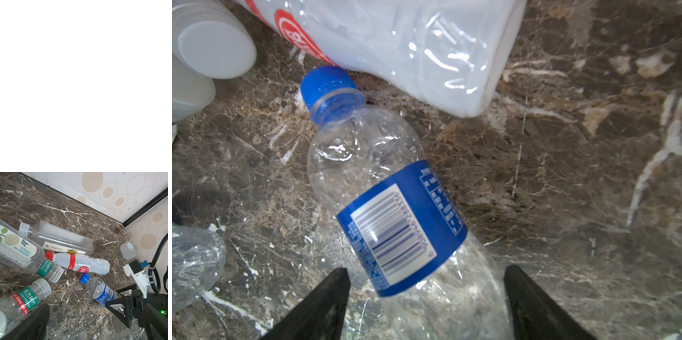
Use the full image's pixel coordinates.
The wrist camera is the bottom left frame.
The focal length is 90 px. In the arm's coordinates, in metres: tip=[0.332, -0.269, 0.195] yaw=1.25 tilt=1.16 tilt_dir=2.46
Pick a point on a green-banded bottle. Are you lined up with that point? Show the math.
Green-banded bottle: pixel (10, 244)
Spot straight below the gripper: (42, 316)
Gap right in the image ≈ -0.102 m
Gap up in the image ≈ 0.103 m
Image right, in the arm's axes = (cos(yaw), sin(yaw)) = (cos(1.25), sin(1.25)) = (0.315, 0.949)
Image up, in the arm's axes = (-sin(yaw), cos(yaw)) = (-0.949, 0.315)
Move = gap right × image right + gap up × image up = -0.102 × (0.315, 0.949) + 0.103 × (-0.949, 0.315) = (-0.130, -0.064) m
Goal = tip + move = (0.332, -0.269) + (-0.130, -0.064) = (0.202, -0.333) m
Distance to move = √((-0.130)² + (-0.064)²) = 0.145 m
Lined up (within 0.02 m)? 0.145 ≥ 0.02, so no
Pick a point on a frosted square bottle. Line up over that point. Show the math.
Frosted square bottle: pixel (60, 238)
Spot straight below the gripper: (42, 316)
Gap right in the image ≈ -0.016 m (measured parallel to the ground, though from here the point appears right of the landing spot)
Gap up in the image ≈ 0.168 m
Image right, in the arm's axes = (cos(yaw), sin(yaw)) = (cos(1.25), sin(1.25)) = (0.315, 0.949)
Image up, in the arm's axes = (-sin(yaw), cos(yaw)) = (-0.949, 0.315)
Move = gap right × image right + gap up × image up = -0.016 × (0.315, 0.949) + 0.168 × (-0.949, 0.315) = (-0.164, 0.038) m
Goal = tip + move = (0.332, -0.269) + (-0.164, 0.038) = (0.168, -0.231) m
Distance to move = √((-0.164)² + 0.038²) = 0.168 m
Lined up before the move (within 0.02 m)? 0.168 ≥ 0.02, so no
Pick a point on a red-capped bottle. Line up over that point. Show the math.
Red-capped bottle: pixel (79, 262)
Spot straight below the gripper: (42, 316)
Gap right in the image ≈ 0.053 m
Gap up in the image ≈ 0.124 m
Image right, in the arm's axes = (cos(yaw), sin(yaw)) = (cos(1.25), sin(1.25)) = (0.315, 0.949)
Image up, in the arm's axes = (-sin(yaw), cos(yaw)) = (-0.949, 0.315)
Move = gap right × image right + gap up × image up = 0.053 × (0.315, 0.949) + 0.124 × (-0.949, 0.315) = (-0.101, 0.089) m
Goal = tip + move = (0.332, -0.269) + (-0.101, 0.089) = (0.231, -0.180) m
Distance to move = √((-0.101)² + 0.089²) = 0.135 m
Lined up before the move (within 0.02 m)? 0.135 ≥ 0.02, so no
